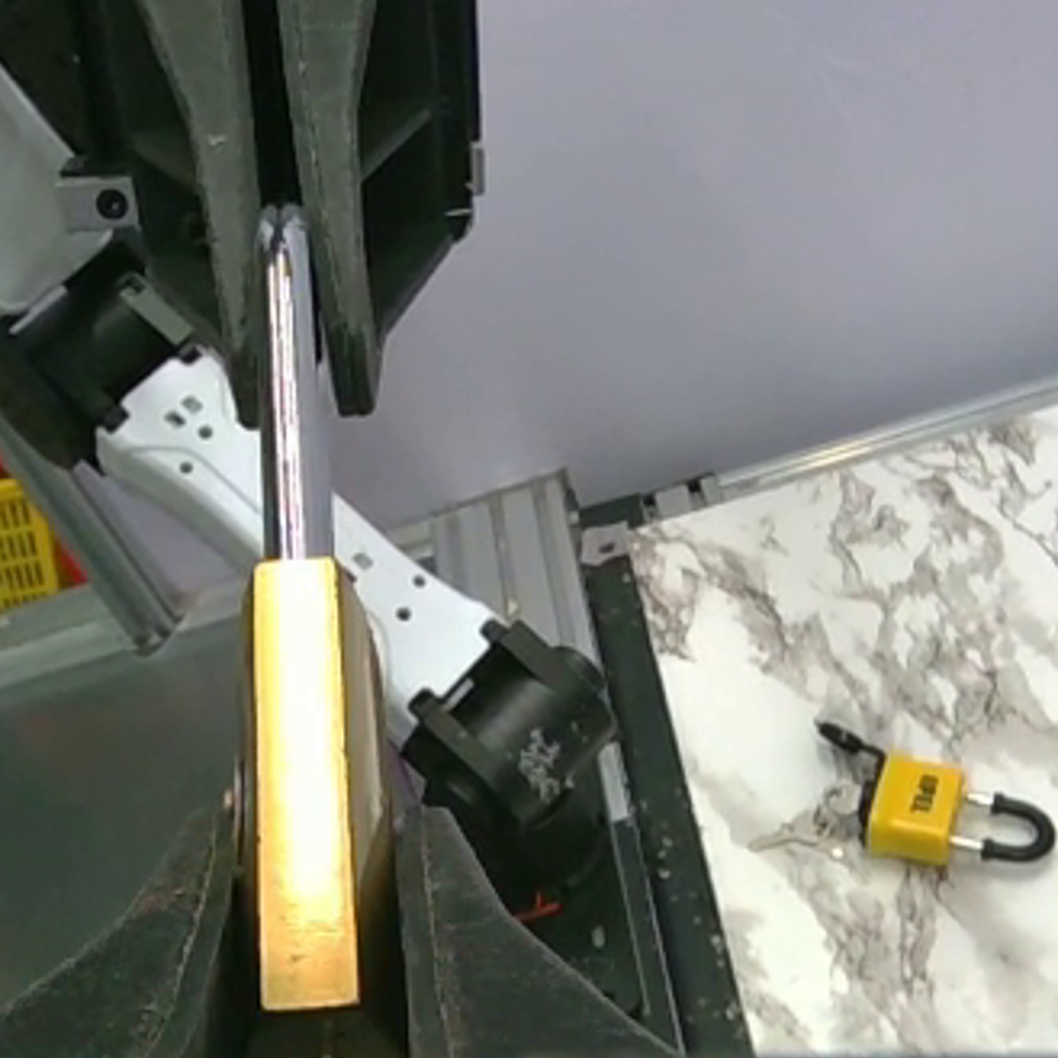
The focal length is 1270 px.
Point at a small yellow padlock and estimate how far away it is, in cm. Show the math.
Position in the image: (908, 811)
Endpoints: (910, 859), (943, 762)
Size in the image = √((943 - 910)² + (859 - 762)²) = 102 px
Physical size ≈ 4.8 cm
Distance from the camera = focal length × physical size / size in the image = 1270 × 4.8 / 102 = 59.8 cm
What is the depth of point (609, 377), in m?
0.78
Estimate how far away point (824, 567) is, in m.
0.71
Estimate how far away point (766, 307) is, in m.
0.74
